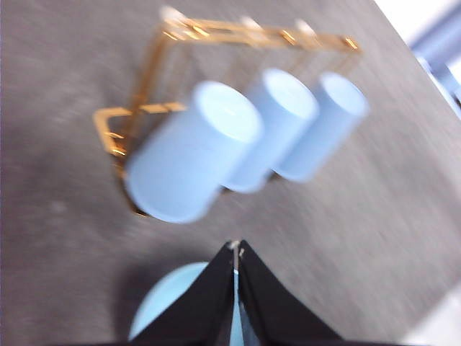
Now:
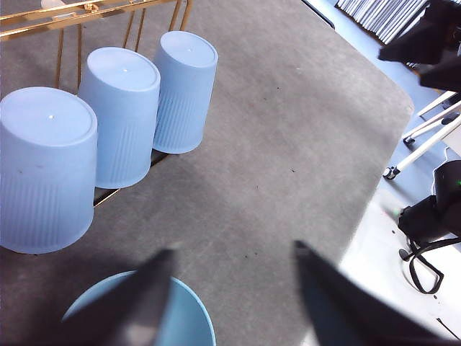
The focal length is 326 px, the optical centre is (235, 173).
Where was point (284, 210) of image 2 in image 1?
[363, 271]
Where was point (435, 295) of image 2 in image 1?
out of view
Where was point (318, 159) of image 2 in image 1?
[410, 235]
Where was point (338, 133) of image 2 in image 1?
[436, 216]
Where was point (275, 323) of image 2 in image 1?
out of view
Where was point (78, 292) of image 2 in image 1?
[168, 265]
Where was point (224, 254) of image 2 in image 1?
[295, 288]
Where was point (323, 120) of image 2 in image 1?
[425, 197]
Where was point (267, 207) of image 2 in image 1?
[347, 261]
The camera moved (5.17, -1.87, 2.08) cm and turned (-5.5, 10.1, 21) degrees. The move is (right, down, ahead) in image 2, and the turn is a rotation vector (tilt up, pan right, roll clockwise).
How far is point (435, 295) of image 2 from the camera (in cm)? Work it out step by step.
Match in image 1: out of view, so can't triangulate
Depth by eye ≈ 47.7 cm
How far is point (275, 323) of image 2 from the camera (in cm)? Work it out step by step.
Match in image 1: out of view, so can't triangulate
Depth by eye ≈ 35.8 cm
